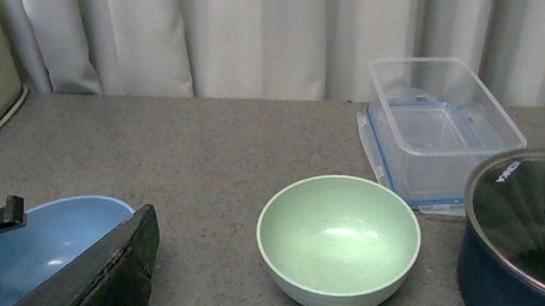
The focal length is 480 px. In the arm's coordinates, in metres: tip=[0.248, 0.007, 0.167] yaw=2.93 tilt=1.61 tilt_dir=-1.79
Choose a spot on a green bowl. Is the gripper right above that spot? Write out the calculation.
Green bowl: at (339, 235)
Going straight down, the gripper lands: below the picture
Gap right in the picture ≈ 0.018 m
Gap up in the picture ≈ 0.267 m
Picture right, in the arm's axes = (cos(yaw), sin(yaw)) = (cos(2.93), sin(2.93)) = (-0.978, 0.210)
Picture up, in the arm's axes = (-sin(yaw), cos(yaw)) = (-0.210, -0.978)
Move = gap right × picture right + gap up × picture up = 0.018 × (-0.978, 0.210) + 0.267 × (-0.210, -0.978) = (-0.074, -0.257) m
Target = tip + move = (0.248, 0.007) + (-0.074, -0.257) = (0.174, -0.250) m
Distance to move = √((-0.074)² + (-0.257)²) = 0.267 m
Lined up (within 0.02 m)? 0.267 ≥ 0.02, so no
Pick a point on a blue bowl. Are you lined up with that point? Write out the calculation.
Blue bowl: at (24, 256)
Going straight down, the gripper lands: below the picture
Gap right in the picture ≈ -0.242 m
Gap up in the picture ≈ 0.208 m
Picture right, in the arm's axes = (cos(yaw), sin(yaw)) = (cos(2.93), sin(2.93)) = (-0.978, 0.210)
Picture up, in the arm's axes = (-sin(yaw), cos(yaw)) = (-0.210, -0.978)
Move = gap right × picture right + gap up × picture up = -0.242 × (-0.978, 0.210) + 0.208 × (-0.210, -0.978) = (0.193, -0.254) m
Target = tip + move = (0.248, 0.007) + (0.193, -0.254) = (0.441, -0.247) m
Distance to move = √(0.193² + (-0.254)²) = 0.319 m
Lined up (within 0.02 m)? 0.319 ≥ 0.02, so no
